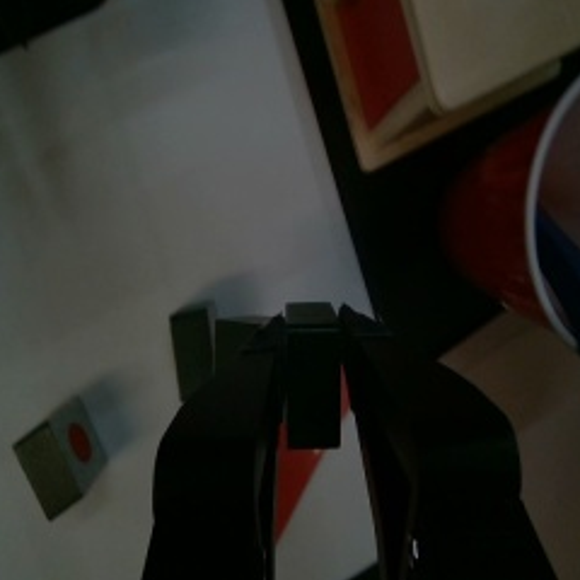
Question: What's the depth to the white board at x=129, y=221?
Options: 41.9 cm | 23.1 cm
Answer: 23.1 cm

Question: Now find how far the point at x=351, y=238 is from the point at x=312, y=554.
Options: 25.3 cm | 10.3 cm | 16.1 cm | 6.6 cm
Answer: 16.1 cm

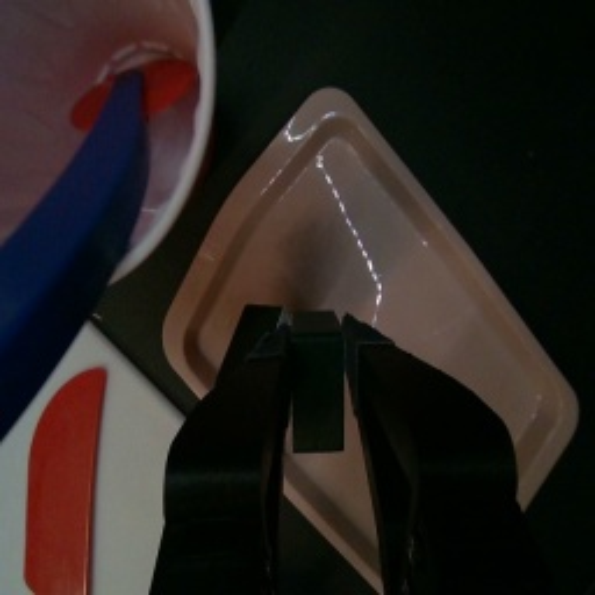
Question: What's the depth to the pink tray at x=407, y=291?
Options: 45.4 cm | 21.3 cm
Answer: 21.3 cm

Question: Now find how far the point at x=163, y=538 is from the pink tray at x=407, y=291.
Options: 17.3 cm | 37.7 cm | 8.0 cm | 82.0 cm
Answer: 17.3 cm

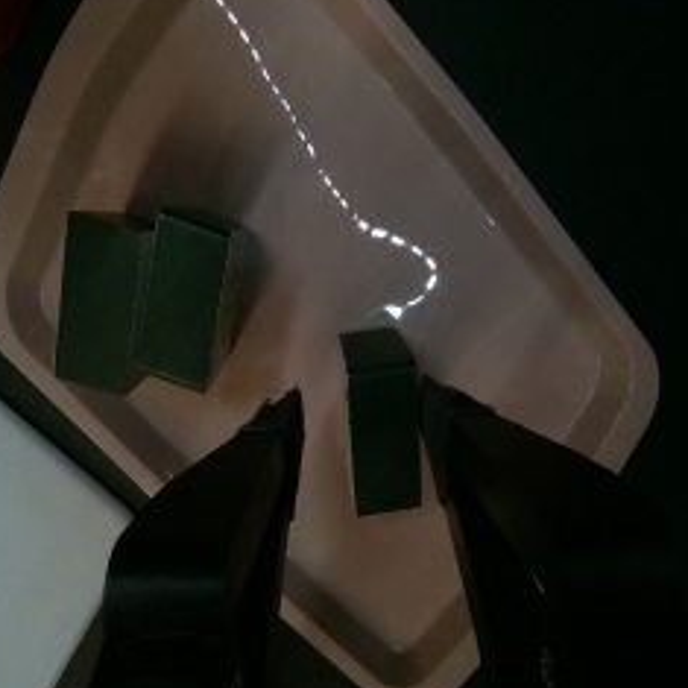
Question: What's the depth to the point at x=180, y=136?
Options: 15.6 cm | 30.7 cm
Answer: 15.6 cm

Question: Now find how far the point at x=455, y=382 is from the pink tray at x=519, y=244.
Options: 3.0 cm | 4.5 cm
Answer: 4.5 cm

